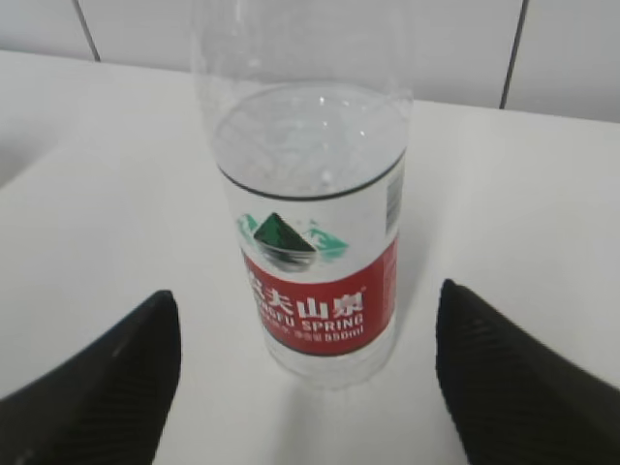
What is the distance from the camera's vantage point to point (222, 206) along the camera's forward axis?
0.327m

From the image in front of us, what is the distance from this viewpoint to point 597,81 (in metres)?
0.361

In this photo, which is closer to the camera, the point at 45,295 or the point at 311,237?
the point at 311,237

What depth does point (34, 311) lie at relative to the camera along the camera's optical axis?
0.274 m

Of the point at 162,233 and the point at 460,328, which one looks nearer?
the point at 460,328

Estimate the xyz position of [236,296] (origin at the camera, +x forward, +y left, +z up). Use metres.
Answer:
(0.269, 0.043, -0.047)

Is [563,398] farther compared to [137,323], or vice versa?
[137,323]

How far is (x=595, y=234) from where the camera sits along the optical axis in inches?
11.01

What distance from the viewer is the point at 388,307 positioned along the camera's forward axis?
0.659 feet

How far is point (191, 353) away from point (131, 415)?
0.546 ft

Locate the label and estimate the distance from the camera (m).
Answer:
(316,280), 0.164 m

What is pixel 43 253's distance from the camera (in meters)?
0.308

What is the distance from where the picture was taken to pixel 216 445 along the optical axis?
8.30 inches

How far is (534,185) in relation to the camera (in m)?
0.315

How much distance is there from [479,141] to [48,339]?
308mm

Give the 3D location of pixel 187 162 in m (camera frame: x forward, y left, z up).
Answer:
(0.369, 0.097, 0.041)

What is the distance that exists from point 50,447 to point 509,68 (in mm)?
394

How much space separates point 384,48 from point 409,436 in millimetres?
306
